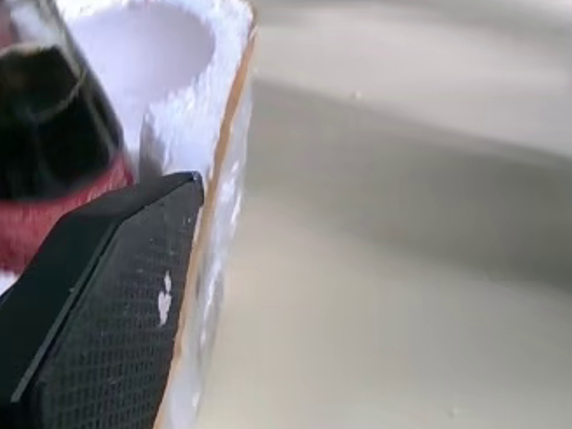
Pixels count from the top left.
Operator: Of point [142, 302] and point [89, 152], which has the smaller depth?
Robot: point [142, 302]
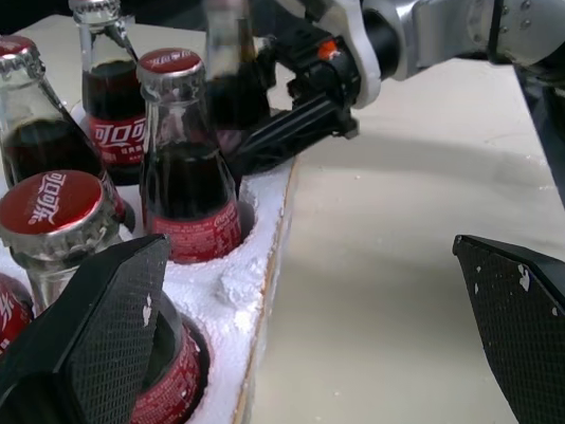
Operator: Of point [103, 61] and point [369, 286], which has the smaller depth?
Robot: point [103, 61]
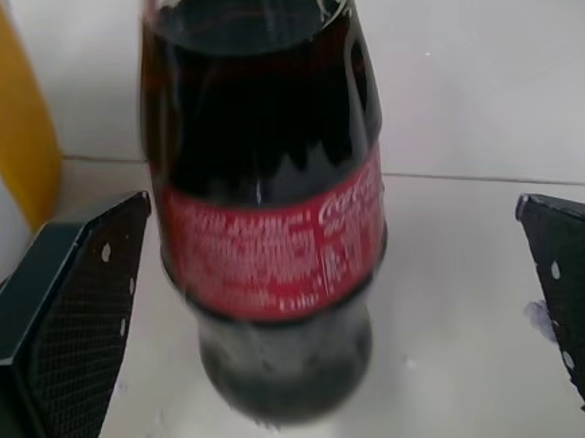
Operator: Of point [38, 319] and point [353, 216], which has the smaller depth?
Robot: point [38, 319]
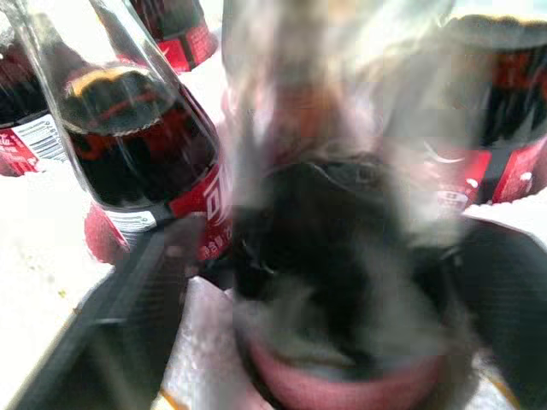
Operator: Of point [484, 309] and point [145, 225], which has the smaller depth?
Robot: point [484, 309]
